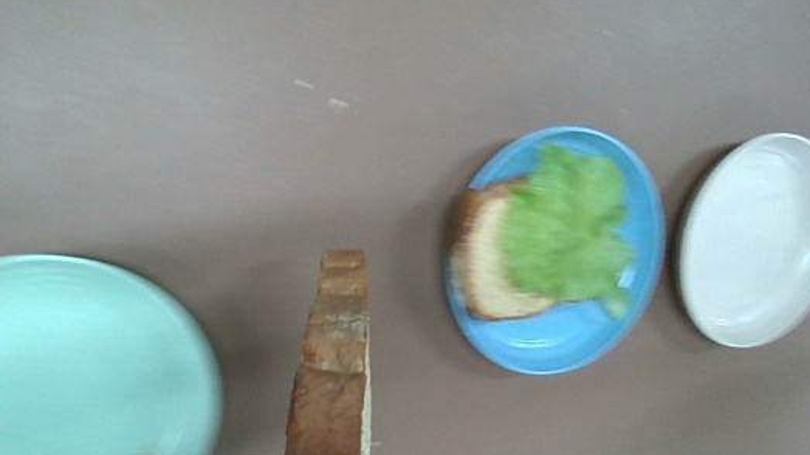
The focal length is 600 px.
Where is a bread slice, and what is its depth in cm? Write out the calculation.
Pixel: (491, 297)
Endpoints: (480, 190), (511, 318)
Span in pixels = sqrt((511 - 480)**2 + (318 - 190)**2) = 132 px
True span ~ 10.3 cm
Distance = focal length * true span / span in pixels = 600 * 10.3 / 132 = 46.8 cm
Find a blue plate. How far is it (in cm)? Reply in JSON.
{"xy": [44, 387], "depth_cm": 38.7}
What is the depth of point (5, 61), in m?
0.346
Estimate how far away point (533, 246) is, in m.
0.465
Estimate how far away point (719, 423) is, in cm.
62.8
